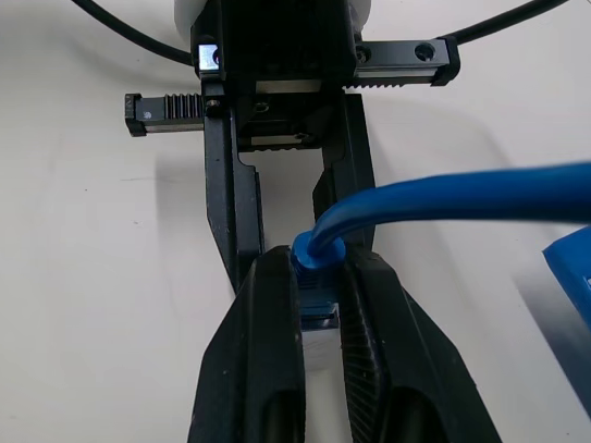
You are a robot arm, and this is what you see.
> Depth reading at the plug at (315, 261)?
About 3.3 inches
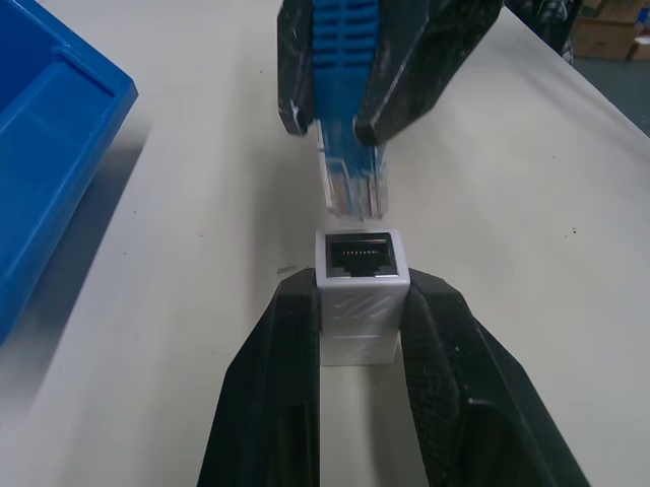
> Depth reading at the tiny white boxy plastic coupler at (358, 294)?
About 3.4 inches
